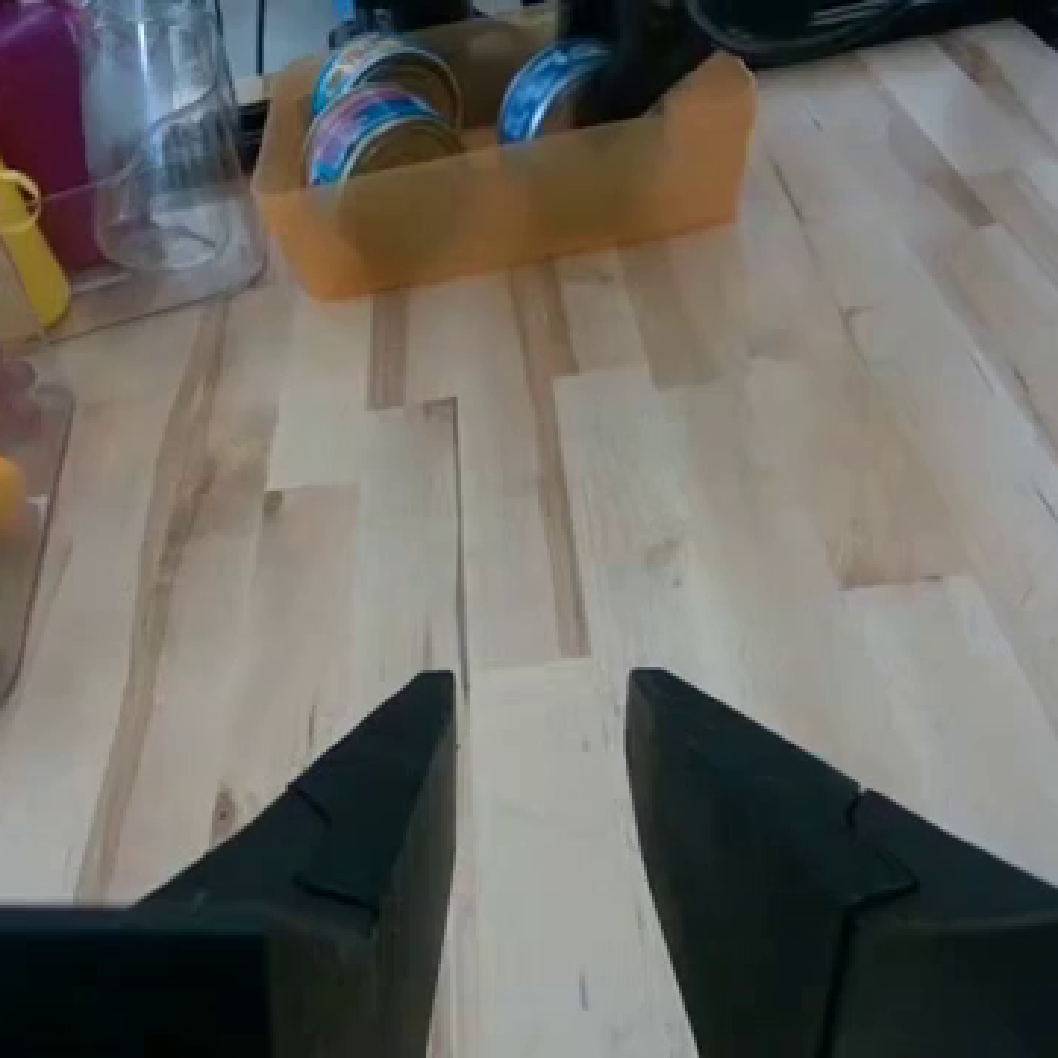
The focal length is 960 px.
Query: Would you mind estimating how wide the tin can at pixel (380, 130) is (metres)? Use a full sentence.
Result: The tin can at pixel (380, 130) is roughly 0.070 metres across.
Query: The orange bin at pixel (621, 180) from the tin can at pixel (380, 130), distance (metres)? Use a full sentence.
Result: The distance separating the orange bin at pixel (621, 180) and the tin can at pixel (380, 130) is roughly 0.121 metres.
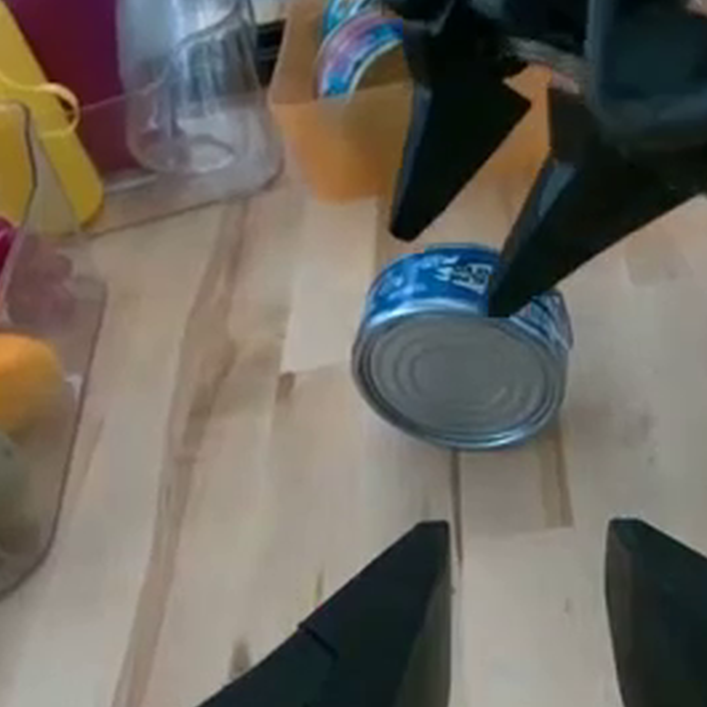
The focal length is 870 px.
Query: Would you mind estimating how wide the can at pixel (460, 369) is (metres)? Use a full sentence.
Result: The can at pixel (460, 369) is roughly 0.078 metres across.
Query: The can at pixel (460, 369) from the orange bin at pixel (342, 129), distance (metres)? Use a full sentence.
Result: The distance separating the can at pixel (460, 369) and the orange bin at pixel (342, 129) is roughly 0.217 metres.
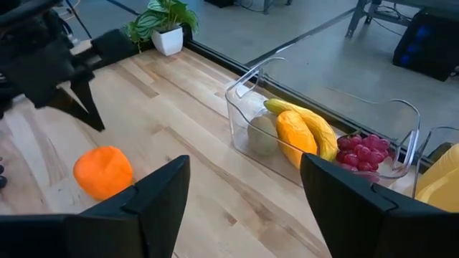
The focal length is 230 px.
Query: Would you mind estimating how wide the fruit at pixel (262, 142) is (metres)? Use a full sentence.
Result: The fruit at pixel (262, 142) is roughly 0.049 metres across.
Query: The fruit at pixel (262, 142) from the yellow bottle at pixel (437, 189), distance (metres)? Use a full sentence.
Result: The distance separating the fruit at pixel (262, 142) and the yellow bottle at pixel (437, 189) is roughly 0.218 metres.
